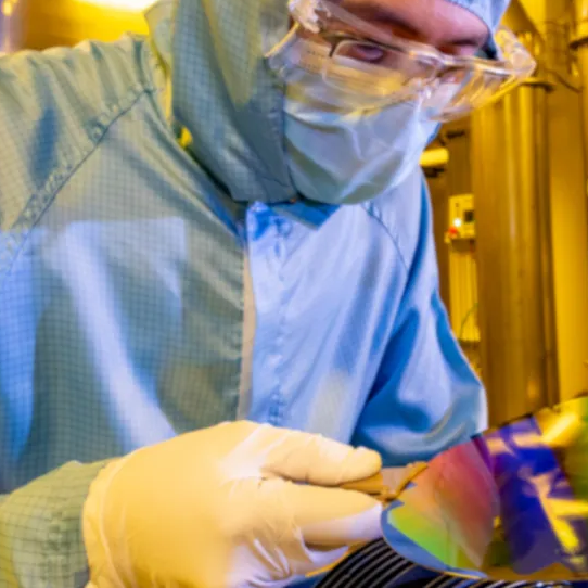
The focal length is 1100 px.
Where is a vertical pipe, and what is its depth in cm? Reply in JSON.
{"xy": [513, 254], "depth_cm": 298.8}
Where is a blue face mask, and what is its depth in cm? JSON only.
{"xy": [349, 144], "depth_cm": 121.7}
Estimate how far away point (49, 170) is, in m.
1.185
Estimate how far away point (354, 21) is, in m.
1.157
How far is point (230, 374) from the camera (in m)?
1.226
